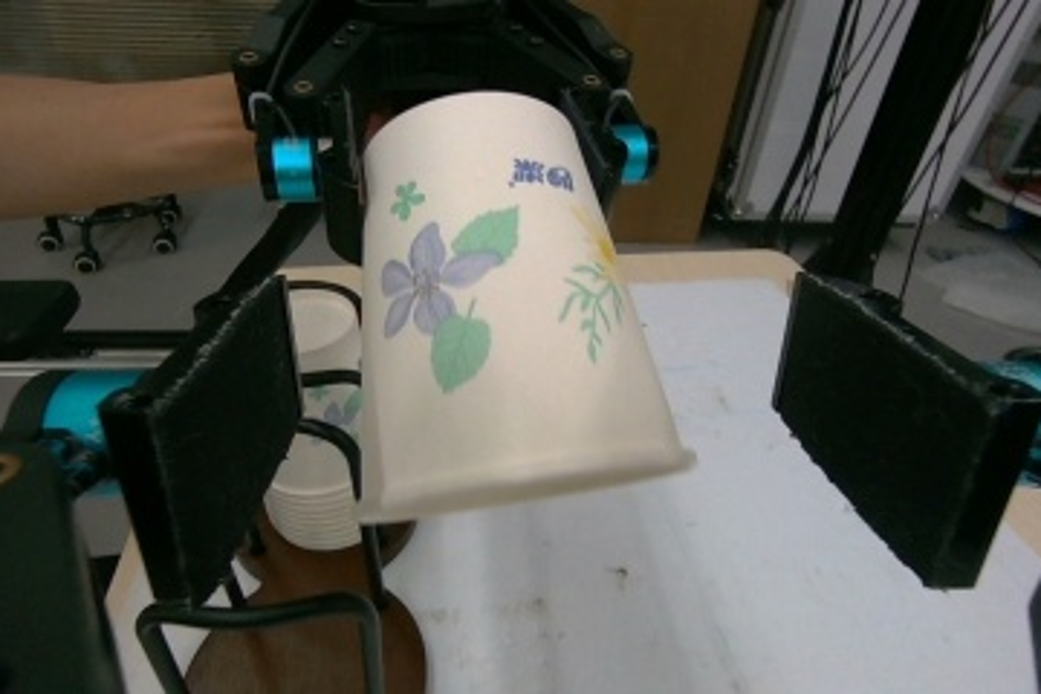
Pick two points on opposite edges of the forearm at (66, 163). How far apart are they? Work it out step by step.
True size ≈ 6.0 cm
Endpoints: (66, 82), (66, 209)
Size in pixels = 209 - 82 = 127 px
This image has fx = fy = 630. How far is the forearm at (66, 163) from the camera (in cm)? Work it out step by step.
Distance from the camera = focal length * true size / size in pixels = 630 * 6.0 / 127 = 29.8 cm
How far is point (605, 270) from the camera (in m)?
0.117
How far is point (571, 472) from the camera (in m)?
0.094
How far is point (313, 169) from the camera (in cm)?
14.3
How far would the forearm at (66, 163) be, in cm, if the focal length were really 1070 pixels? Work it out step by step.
Distance from the camera = focal length * true size / size in pixels = 1070 * 6.0 / 127 = 50.6 cm
